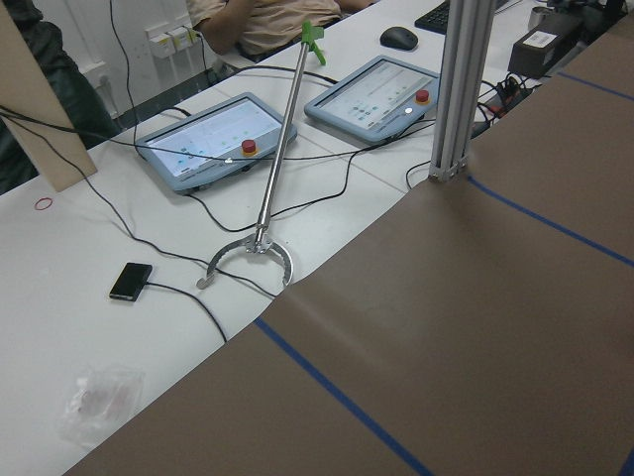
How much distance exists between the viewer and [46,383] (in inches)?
26.30

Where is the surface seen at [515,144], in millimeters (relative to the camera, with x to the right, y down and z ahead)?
(338, -163, 781)

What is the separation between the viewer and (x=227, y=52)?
1.68 metres

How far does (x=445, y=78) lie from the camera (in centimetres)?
63.1

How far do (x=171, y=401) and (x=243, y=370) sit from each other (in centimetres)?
8.5

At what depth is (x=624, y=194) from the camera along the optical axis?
0.68 m

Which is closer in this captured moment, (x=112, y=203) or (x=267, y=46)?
(x=112, y=203)

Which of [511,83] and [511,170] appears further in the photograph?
[511,83]

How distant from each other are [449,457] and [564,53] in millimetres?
1050

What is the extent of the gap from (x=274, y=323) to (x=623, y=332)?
41.5cm

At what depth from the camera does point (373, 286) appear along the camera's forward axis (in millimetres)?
607

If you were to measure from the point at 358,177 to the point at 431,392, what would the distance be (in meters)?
0.50

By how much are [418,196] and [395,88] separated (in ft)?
1.48

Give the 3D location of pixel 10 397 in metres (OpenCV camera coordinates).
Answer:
(-0.440, 0.226, 0.656)

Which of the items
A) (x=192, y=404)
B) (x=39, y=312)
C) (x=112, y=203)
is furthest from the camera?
(x=112, y=203)

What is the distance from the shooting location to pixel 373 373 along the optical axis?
0.53 meters

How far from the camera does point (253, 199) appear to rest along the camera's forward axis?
2.946 ft

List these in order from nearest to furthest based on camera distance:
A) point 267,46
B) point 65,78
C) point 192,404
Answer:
point 192,404 < point 65,78 < point 267,46

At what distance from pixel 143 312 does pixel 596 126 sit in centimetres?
83.1

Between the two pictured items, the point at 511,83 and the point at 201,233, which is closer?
the point at 201,233

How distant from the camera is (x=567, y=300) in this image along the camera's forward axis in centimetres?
57.2

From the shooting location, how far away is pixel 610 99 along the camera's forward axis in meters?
0.85

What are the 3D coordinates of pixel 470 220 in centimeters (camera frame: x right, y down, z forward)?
(22.4, -2.8, 67.3)
